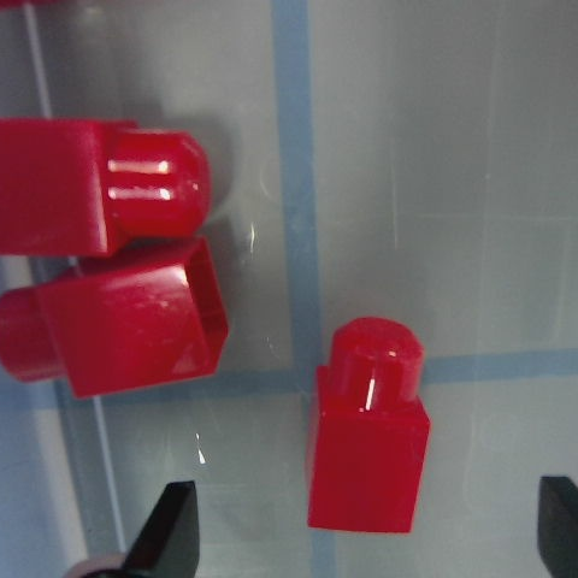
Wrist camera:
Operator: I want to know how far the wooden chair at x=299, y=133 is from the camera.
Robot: not in this picture
